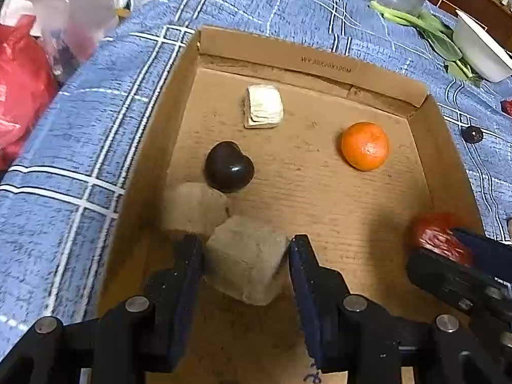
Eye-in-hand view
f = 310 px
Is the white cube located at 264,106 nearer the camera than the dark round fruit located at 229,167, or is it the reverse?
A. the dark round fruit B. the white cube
A
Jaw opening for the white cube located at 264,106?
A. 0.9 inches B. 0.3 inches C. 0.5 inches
A
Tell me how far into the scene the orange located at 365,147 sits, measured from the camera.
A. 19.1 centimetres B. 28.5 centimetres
A
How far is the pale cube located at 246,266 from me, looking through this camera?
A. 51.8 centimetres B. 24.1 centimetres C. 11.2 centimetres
C
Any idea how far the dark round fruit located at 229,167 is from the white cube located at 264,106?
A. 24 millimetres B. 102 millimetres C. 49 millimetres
C
